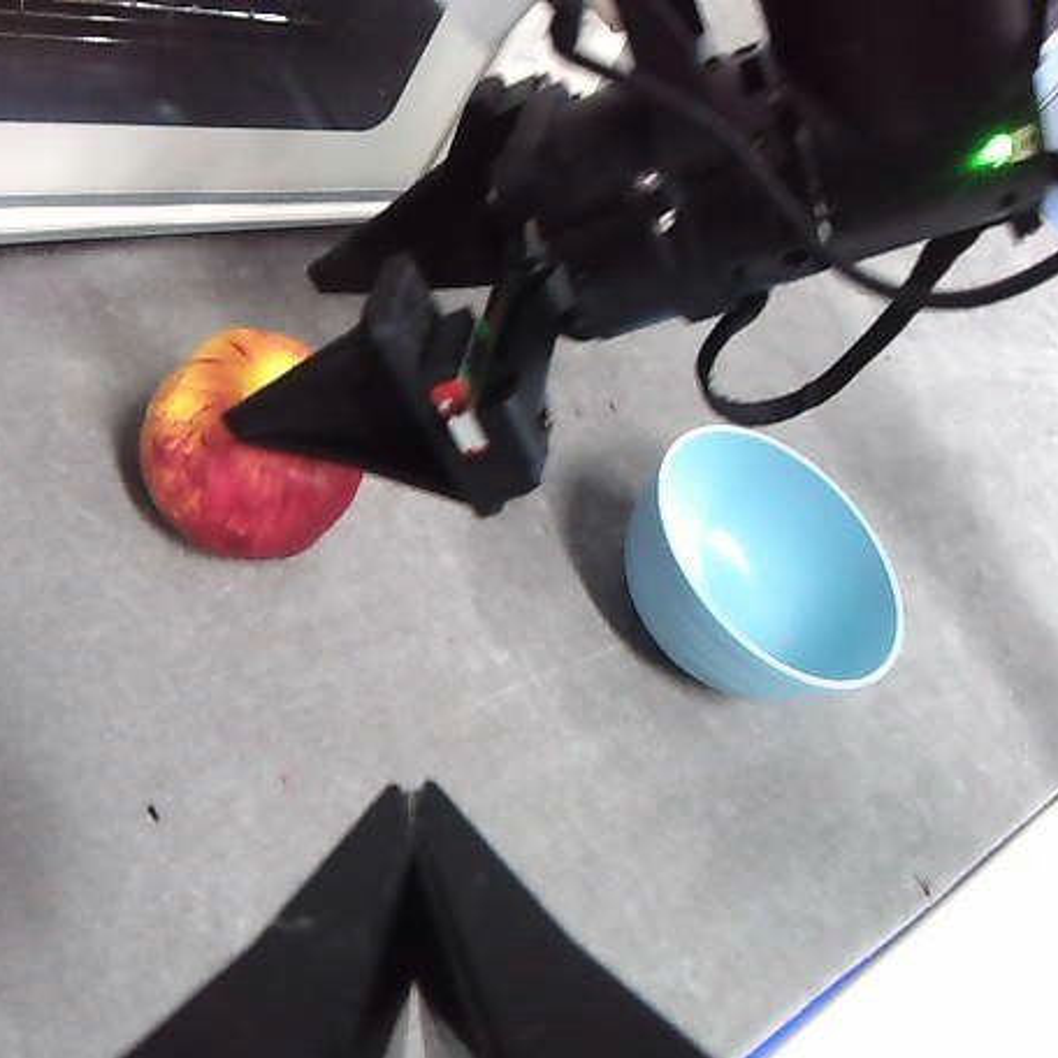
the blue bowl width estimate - 119 mm
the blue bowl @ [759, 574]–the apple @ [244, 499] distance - 265 mm
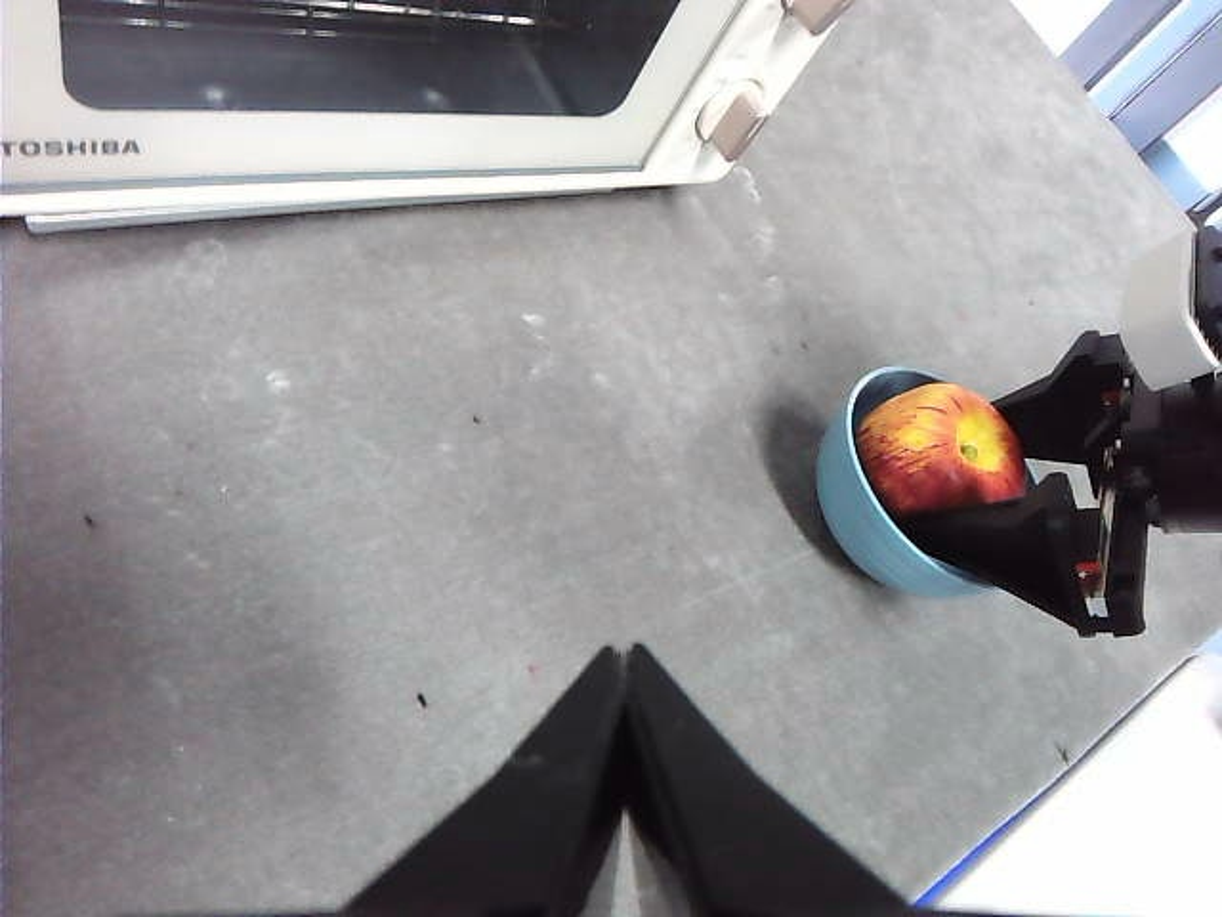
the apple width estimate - 70 mm
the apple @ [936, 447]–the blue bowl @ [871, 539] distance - 50 mm
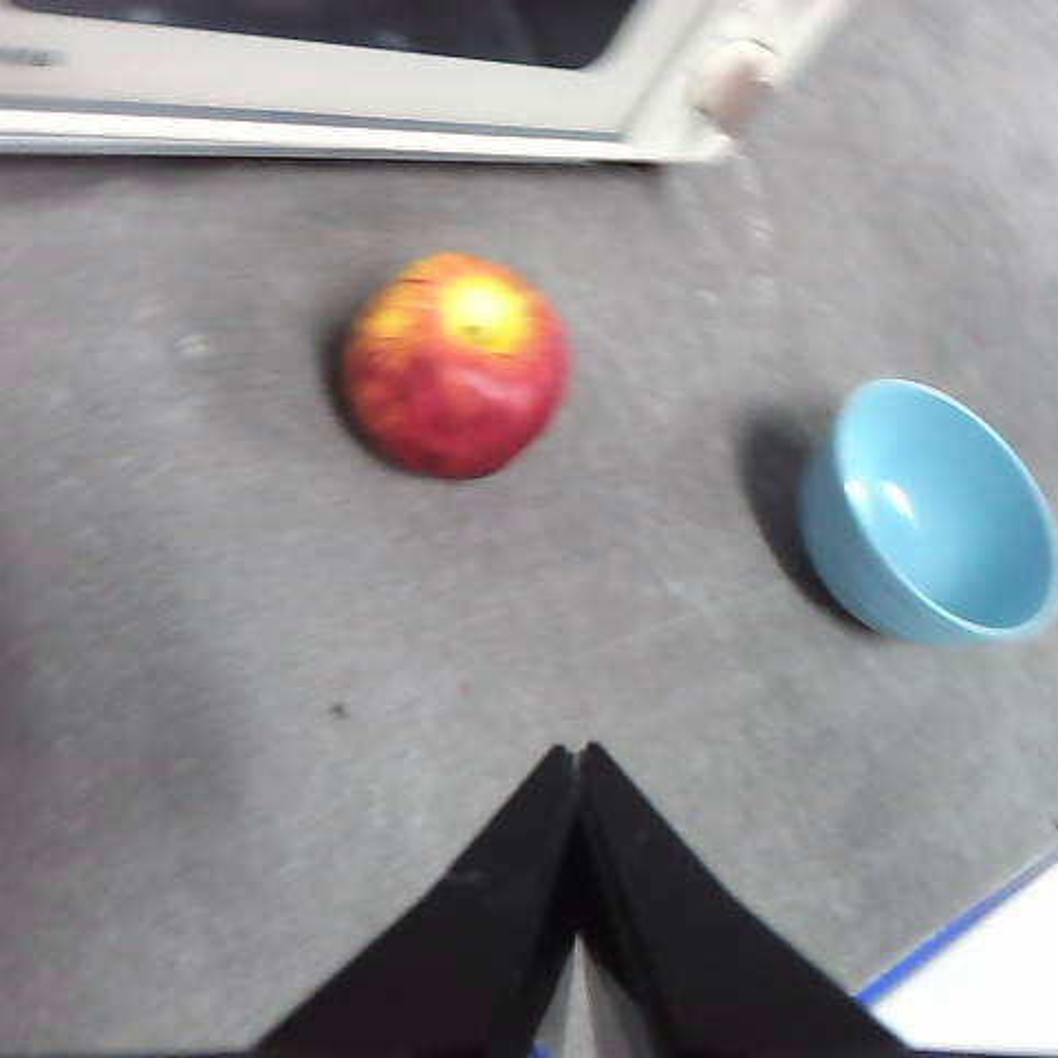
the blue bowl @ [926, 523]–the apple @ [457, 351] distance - 267 mm
